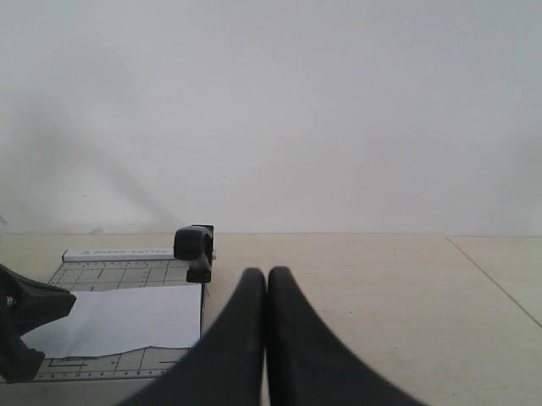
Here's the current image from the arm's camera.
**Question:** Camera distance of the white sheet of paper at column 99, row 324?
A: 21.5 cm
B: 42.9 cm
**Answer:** B

